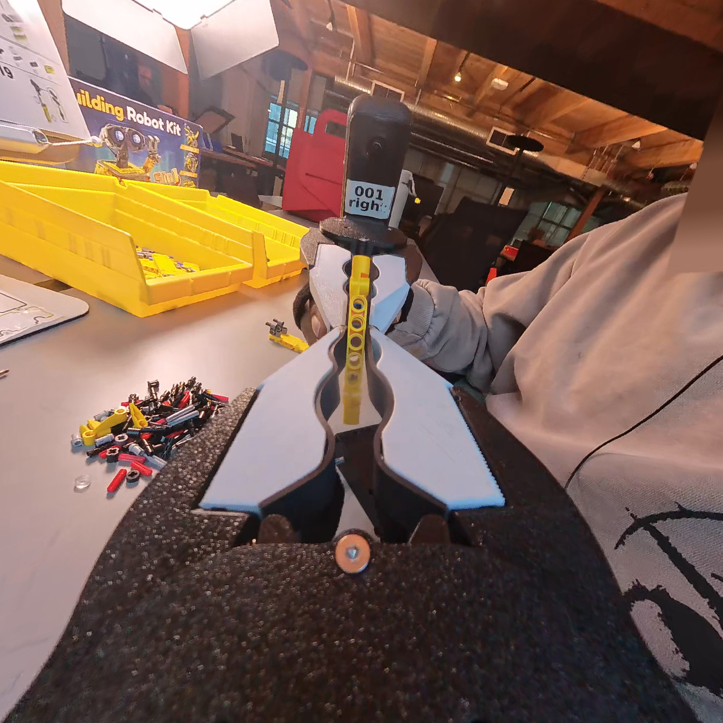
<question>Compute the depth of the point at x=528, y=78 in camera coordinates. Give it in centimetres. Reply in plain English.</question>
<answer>Its depth is about 435.1 centimetres.</answer>
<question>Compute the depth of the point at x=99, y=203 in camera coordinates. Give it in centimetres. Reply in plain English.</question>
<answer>Its depth is about 51.4 centimetres.</answer>
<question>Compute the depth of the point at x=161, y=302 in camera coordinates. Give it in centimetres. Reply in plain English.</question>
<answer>Its depth is about 38.5 centimetres.</answer>
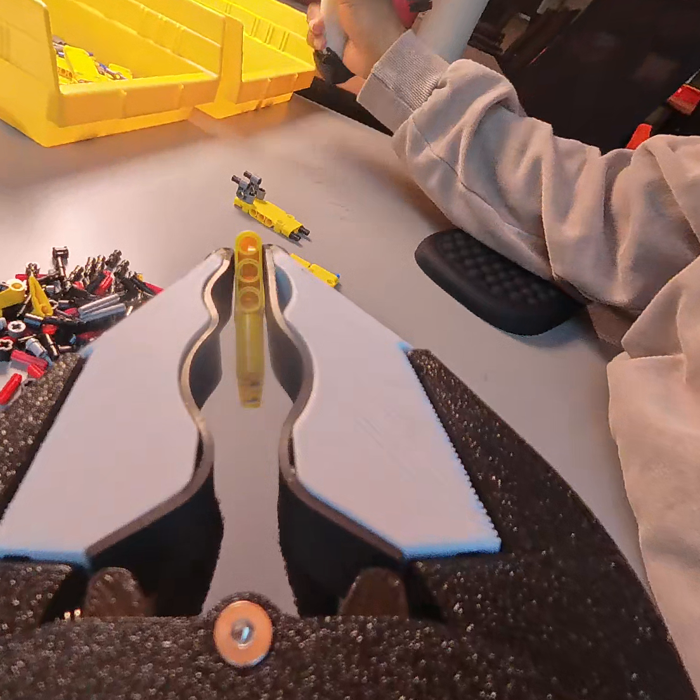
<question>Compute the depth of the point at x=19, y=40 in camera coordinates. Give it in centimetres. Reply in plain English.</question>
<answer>Its depth is about 29.5 centimetres.</answer>
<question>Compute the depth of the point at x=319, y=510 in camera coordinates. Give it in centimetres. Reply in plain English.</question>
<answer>Its depth is about 7.1 centimetres.</answer>
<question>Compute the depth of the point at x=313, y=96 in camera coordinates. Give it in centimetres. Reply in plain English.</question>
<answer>Its depth is about 72.9 centimetres.</answer>
